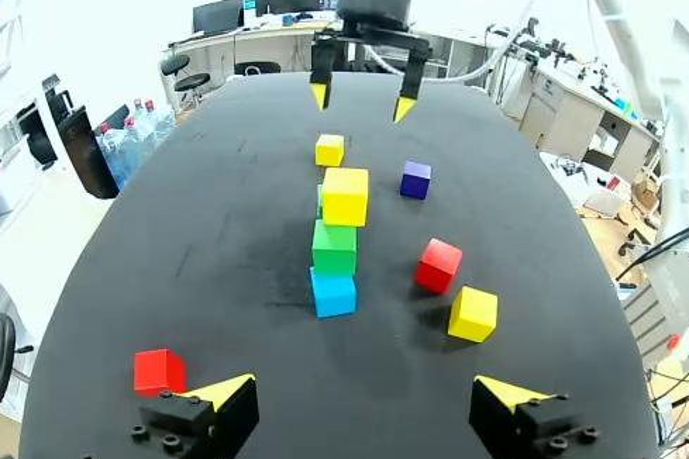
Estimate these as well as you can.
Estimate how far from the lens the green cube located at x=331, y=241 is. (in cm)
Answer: 20.4 cm
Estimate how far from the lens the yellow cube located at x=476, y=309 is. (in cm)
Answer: 21.4 cm
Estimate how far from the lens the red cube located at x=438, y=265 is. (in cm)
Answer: 23.6 cm
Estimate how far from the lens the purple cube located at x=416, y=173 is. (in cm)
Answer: 31.0 cm
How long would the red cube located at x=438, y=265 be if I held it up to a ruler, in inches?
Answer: 1.7 in
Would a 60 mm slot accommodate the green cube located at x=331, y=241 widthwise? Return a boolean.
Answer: True
